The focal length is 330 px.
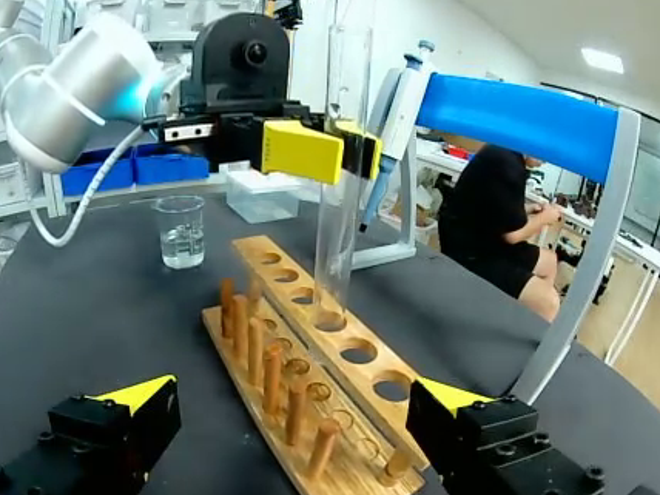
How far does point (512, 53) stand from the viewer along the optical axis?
3.647 metres

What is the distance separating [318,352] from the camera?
0.587ft

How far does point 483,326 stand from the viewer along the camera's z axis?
35.2 cm

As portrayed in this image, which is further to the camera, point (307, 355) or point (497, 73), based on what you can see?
point (497, 73)

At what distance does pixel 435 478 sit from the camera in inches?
6.96

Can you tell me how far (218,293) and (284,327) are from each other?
0.348 ft

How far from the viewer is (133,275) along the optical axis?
0.361 metres

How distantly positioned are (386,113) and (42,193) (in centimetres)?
187.9

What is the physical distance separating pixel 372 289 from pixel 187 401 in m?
0.258

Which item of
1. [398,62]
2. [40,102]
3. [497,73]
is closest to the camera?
[40,102]

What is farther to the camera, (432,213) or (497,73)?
(497,73)

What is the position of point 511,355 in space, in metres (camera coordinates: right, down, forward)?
(0.204, 0.114, 0.306)

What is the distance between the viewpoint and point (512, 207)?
41.70 inches

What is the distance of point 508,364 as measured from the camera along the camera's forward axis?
293 mm

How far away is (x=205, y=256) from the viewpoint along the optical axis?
0.428 metres

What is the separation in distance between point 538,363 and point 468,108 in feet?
0.785

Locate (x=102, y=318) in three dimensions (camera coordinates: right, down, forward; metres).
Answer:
(-0.240, 0.073, 0.278)

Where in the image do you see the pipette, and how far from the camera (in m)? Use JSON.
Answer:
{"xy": [395, 107], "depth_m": 0.314}
